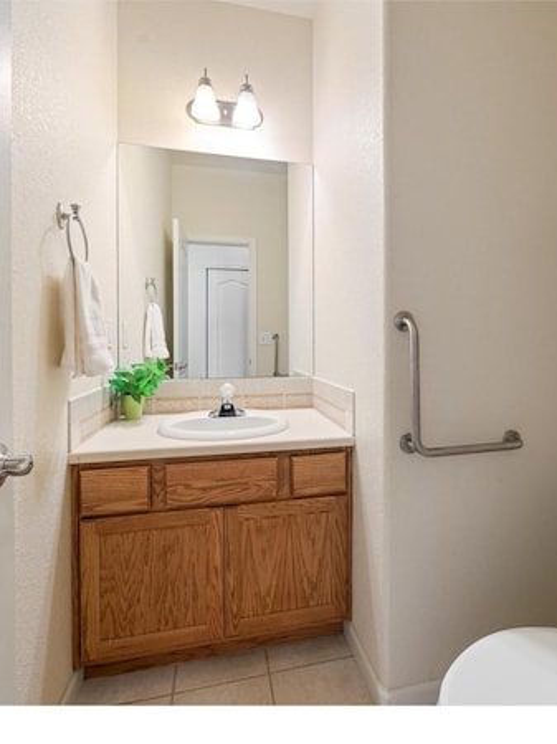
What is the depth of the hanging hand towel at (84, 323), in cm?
116.5
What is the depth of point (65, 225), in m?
1.168
